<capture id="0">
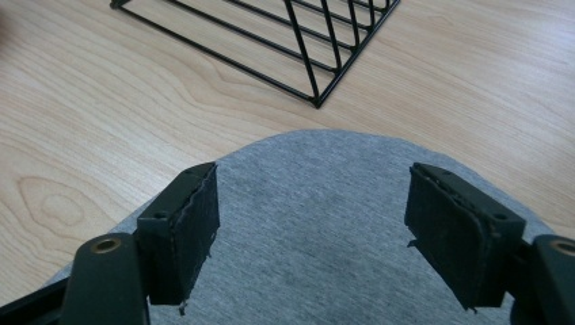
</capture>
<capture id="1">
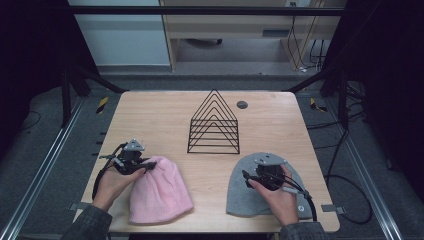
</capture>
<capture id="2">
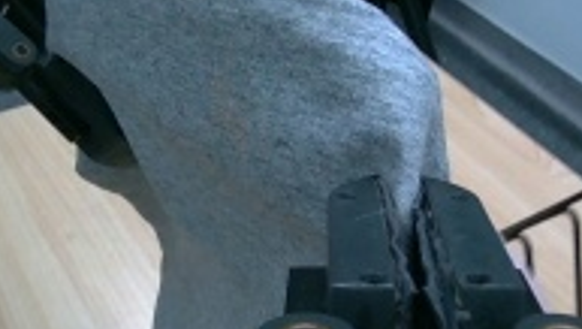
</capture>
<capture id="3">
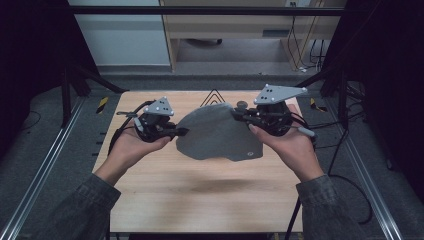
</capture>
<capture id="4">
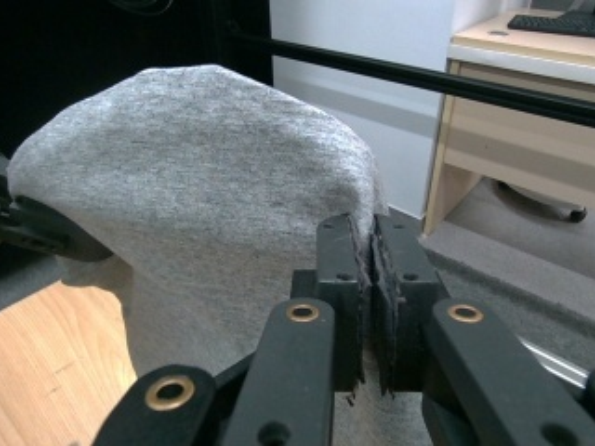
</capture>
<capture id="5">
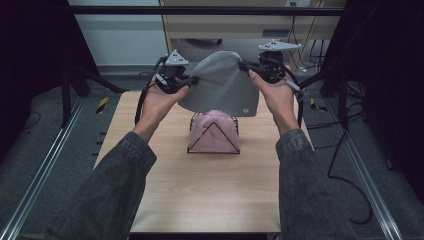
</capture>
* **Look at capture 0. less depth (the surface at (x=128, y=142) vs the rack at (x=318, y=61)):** The surface at (x=128, y=142)
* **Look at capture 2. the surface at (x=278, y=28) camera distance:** 5.1 inches
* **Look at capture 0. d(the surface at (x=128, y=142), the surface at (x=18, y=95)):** 3.3 inches
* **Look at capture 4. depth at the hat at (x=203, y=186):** 5.2 inches
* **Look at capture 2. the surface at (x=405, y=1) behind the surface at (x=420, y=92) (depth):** 58.4 inches
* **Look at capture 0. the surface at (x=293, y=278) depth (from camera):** 5.3 inches
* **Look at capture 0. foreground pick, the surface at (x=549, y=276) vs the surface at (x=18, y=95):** The surface at (x=549, y=276)
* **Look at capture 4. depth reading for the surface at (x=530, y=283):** 51.2 inches
